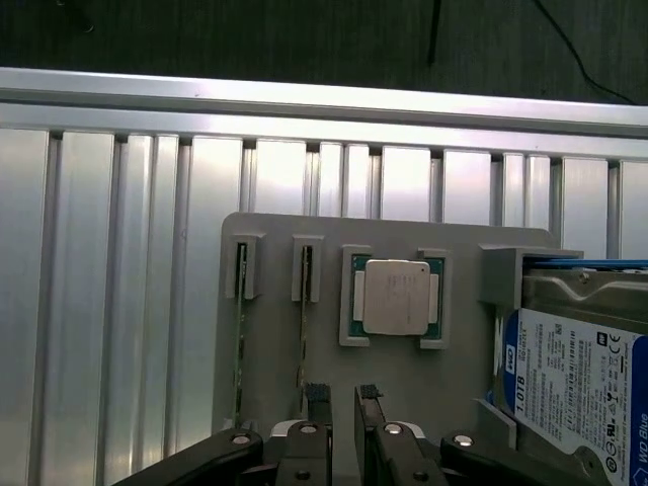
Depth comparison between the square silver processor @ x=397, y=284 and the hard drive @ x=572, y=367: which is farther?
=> The square silver processor is the farther one.
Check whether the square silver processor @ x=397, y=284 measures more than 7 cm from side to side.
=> No
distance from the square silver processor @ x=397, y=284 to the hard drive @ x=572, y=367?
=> roughly 3.7 in
